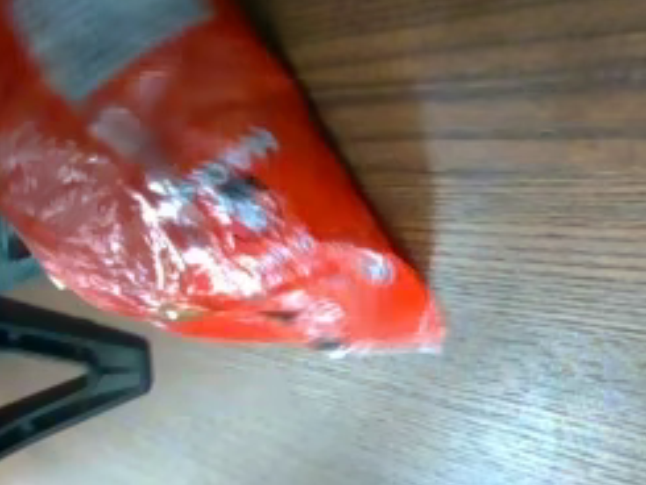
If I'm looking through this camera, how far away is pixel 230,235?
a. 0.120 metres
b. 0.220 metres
b. 0.220 metres
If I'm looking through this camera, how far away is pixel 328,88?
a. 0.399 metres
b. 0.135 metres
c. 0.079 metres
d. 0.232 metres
d. 0.232 metres
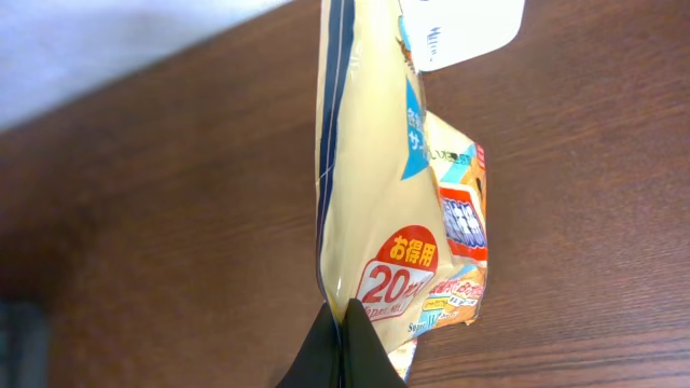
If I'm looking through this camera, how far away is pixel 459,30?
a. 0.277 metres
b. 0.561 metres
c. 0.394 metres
a. 0.277 metres
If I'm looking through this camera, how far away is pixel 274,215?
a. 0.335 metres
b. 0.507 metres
a. 0.335 metres
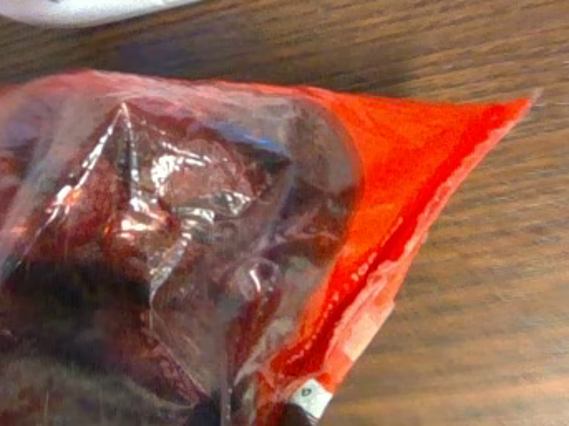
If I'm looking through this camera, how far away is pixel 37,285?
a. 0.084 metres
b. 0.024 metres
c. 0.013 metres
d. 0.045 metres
a. 0.084 metres
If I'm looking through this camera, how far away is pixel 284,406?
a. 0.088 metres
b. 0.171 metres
a. 0.088 metres
